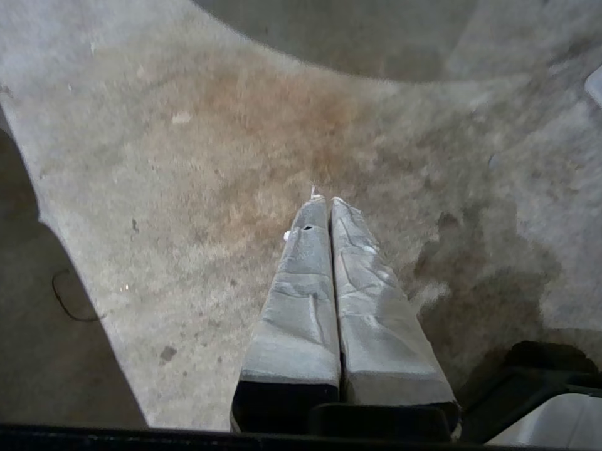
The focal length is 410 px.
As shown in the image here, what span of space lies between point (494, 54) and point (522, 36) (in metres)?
0.052

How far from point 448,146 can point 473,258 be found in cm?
16.8

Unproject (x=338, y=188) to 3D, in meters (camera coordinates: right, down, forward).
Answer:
(0.054, -0.053, 0.593)

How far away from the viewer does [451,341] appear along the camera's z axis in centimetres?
58.6

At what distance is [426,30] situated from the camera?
0.611m

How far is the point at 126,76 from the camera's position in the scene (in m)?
0.597

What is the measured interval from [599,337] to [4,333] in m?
0.864

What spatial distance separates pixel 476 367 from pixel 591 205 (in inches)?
11.51

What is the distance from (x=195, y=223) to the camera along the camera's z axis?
586 mm

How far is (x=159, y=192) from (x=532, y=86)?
57.4 cm

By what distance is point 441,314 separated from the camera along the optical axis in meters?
0.588

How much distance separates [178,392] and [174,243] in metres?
0.214

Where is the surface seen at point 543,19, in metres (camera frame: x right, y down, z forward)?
(0.363, -0.308, 0.617)

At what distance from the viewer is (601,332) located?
59.1 cm

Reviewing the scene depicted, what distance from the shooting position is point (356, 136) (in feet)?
1.965

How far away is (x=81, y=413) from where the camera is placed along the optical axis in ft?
1.853

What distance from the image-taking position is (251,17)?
607 mm

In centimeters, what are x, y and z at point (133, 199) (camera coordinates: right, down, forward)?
(-24.7, -3.8, 58.6)
